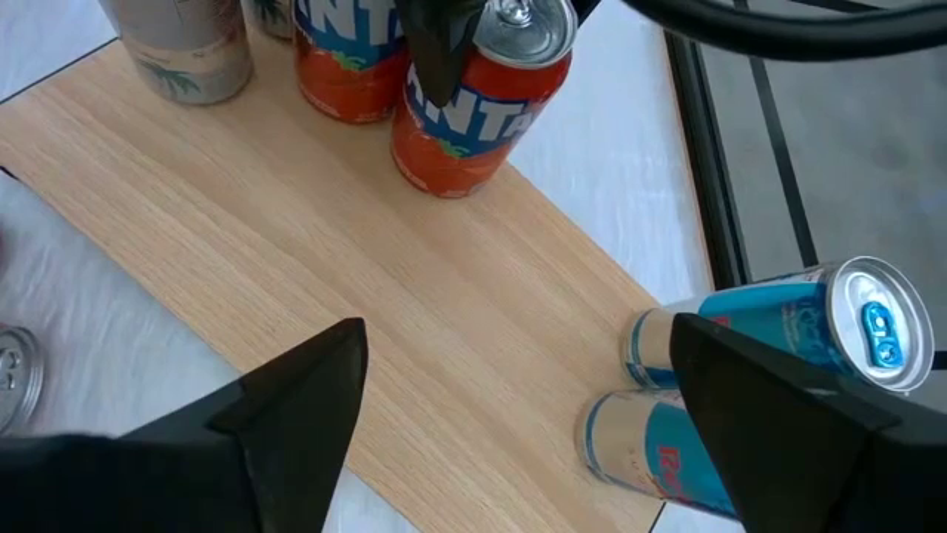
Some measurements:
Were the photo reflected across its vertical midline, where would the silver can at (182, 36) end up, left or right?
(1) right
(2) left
1
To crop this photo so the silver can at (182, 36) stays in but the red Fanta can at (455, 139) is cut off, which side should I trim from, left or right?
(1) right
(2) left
1
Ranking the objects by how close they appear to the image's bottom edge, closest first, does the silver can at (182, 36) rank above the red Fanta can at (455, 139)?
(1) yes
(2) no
2
